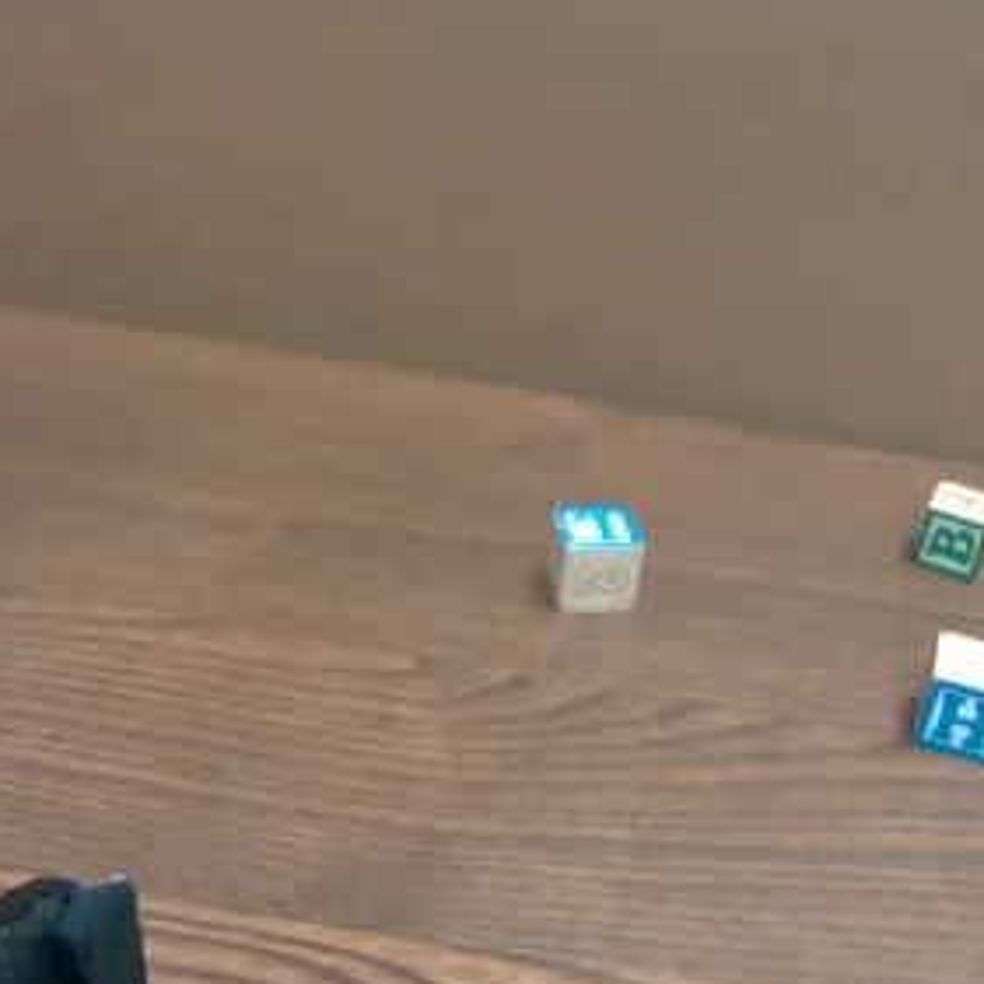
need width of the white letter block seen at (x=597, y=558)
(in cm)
3.5
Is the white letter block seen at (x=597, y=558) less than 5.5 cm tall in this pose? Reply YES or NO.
YES
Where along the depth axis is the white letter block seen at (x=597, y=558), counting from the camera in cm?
43.1
